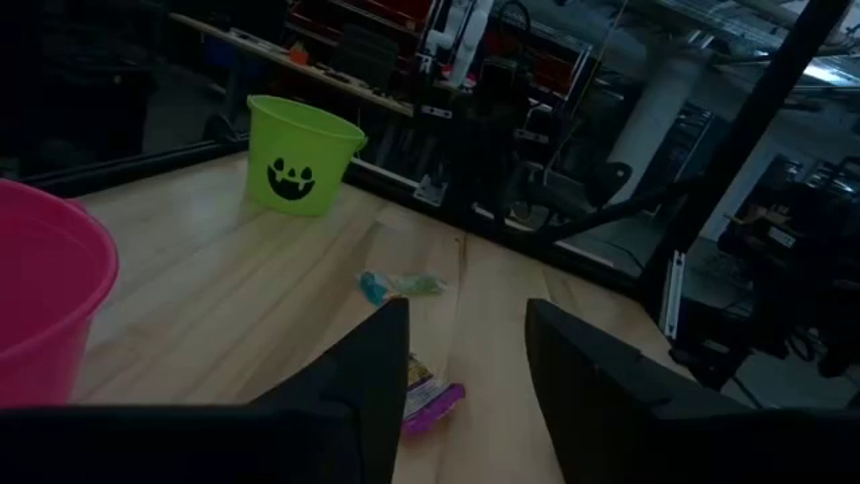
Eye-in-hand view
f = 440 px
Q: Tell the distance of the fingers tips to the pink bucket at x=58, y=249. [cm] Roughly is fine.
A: 21
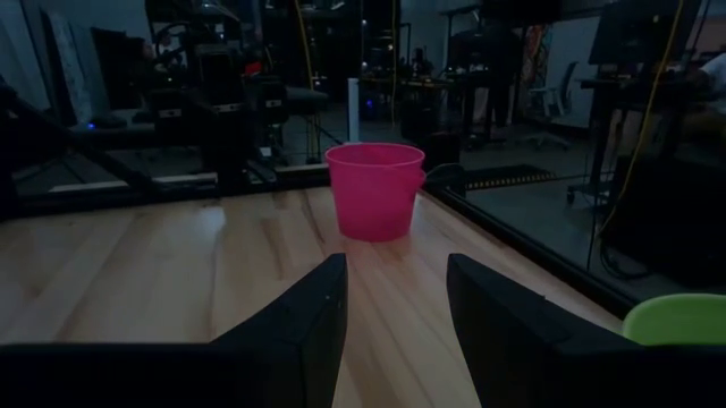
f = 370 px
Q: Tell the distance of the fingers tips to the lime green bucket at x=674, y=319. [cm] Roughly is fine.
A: 19
